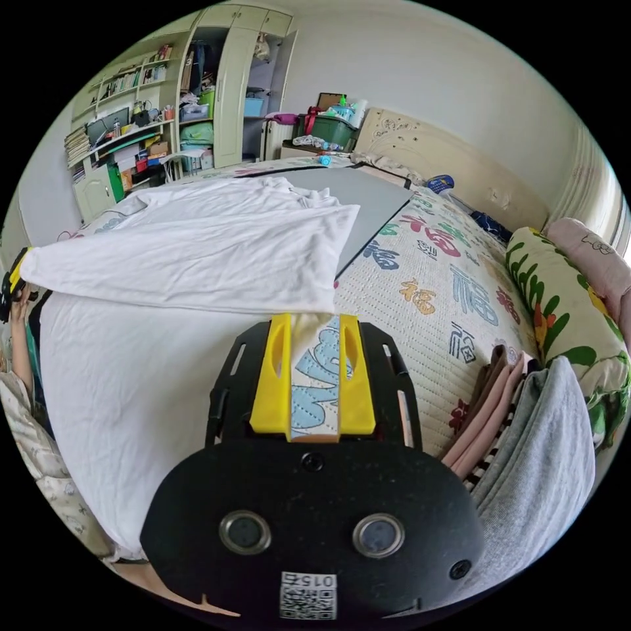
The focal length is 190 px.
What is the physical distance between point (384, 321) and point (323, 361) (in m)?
0.120

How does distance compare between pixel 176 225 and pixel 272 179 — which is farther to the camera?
pixel 272 179

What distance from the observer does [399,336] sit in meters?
0.264

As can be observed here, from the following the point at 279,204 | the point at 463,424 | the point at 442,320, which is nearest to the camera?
the point at 463,424

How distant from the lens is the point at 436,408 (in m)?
0.206

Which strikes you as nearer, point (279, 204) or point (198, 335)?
point (198, 335)

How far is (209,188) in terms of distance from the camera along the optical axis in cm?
45.6

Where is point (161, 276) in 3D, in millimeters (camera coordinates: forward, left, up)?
(224, 237, 67)

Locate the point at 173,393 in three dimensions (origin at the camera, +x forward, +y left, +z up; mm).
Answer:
(150, 146, -75)

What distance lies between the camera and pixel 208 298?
0.713 ft

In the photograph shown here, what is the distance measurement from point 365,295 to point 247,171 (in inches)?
35.77

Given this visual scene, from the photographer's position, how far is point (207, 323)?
0.657 feet

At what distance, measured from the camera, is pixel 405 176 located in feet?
4.420

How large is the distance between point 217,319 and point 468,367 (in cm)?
39.1

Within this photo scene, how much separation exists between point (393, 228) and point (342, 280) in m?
0.324

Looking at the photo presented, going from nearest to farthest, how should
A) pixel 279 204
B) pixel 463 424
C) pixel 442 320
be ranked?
pixel 463 424, pixel 442 320, pixel 279 204

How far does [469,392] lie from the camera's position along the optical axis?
0.737 ft

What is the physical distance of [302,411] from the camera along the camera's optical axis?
0.617 feet

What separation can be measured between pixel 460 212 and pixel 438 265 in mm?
1359

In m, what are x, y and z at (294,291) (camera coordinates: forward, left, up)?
(0.246, 0.028, 0.038)

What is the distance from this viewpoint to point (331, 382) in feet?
0.694

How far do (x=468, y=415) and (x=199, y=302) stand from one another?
0.413 meters

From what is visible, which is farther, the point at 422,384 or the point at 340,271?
the point at 340,271
